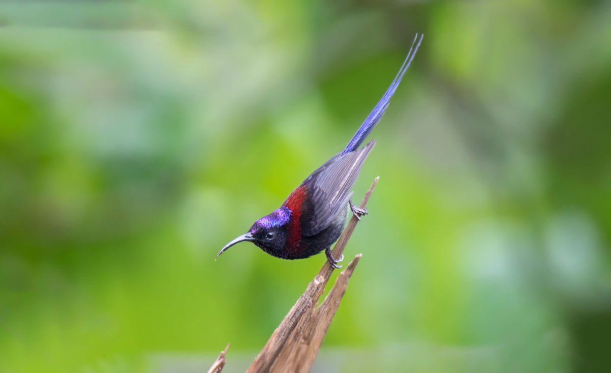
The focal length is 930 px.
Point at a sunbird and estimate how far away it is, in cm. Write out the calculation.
Location: (321, 196)
Edge pixels: (277, 257), (423, 35)
Size in the image = sqrt((423 - 277)**2 + (257 - 35)**2) = 266 px
Actual size ~ 12.3 cm
Depth = focal length * actual size / size in the image = 930 * 12.3 / 266 = 43.0 cm
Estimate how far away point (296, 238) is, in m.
0.424
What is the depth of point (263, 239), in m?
0.414
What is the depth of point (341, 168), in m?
0.432
